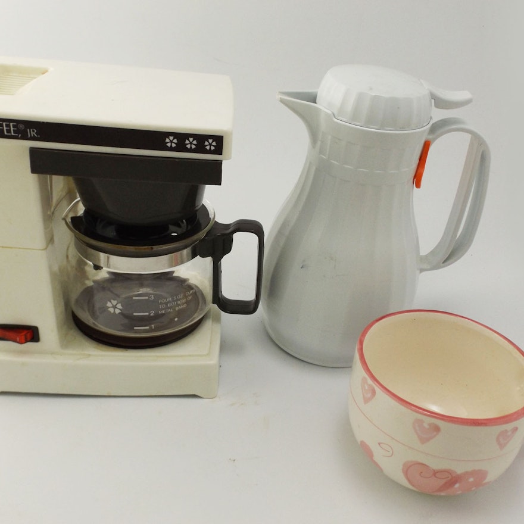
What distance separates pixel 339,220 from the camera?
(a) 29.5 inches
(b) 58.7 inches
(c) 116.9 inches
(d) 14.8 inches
(a) 29.5 inches

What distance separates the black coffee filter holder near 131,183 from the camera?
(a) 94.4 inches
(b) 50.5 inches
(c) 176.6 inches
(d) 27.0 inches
(d) 27.0 inches

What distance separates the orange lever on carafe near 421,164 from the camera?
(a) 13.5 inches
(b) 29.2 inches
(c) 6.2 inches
(b) 29.2 inches

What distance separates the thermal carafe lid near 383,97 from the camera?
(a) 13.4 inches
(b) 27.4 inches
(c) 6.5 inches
(b) 27.4 inches

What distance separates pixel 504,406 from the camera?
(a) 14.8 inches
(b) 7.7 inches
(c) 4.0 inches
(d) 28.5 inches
(d) 28.5 inches

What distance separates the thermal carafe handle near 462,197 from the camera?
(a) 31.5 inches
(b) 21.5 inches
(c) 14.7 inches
(a) 31.5 inches

